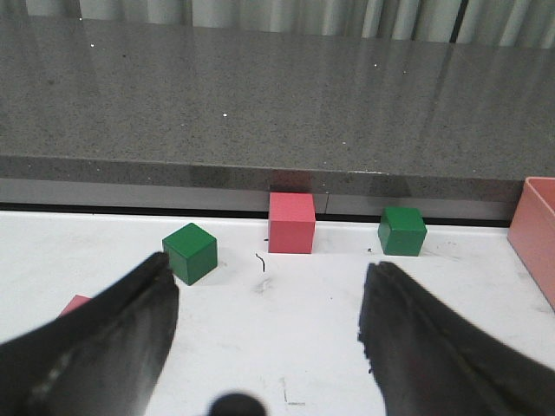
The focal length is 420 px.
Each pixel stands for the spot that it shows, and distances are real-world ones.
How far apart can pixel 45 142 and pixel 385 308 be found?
24.16 inches

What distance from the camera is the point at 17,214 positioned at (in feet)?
2.02

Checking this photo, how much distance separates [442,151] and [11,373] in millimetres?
654

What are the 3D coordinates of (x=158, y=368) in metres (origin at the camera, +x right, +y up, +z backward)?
(-0.028, -0.043, -0.102)

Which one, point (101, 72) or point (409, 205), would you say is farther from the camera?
point (101, 72)

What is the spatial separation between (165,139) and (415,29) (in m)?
0.80

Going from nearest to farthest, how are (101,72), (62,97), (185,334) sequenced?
(185,334) < (62,97) < (101,72)

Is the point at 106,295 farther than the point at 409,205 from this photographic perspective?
No

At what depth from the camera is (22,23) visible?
1.00 m

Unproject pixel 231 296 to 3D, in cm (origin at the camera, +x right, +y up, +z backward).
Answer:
(-5.7, -13.2, -51.9)

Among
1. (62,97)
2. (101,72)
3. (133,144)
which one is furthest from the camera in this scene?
(101,72)

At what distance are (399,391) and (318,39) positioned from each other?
3.451 feet

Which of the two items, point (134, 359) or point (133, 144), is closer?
point (134, 359)

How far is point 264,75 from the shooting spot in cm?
84.2

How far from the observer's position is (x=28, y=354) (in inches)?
2.62

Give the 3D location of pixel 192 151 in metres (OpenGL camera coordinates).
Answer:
(-0.121, 0.053, -0.604)

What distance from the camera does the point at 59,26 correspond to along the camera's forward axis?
1001 mm

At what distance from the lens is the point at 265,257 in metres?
0.57

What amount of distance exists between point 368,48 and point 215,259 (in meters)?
0.71

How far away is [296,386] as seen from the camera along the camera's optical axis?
1.421 feet

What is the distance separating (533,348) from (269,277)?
0.32m

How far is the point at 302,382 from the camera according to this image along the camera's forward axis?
0.44 metres

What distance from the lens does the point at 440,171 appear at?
59.9cm
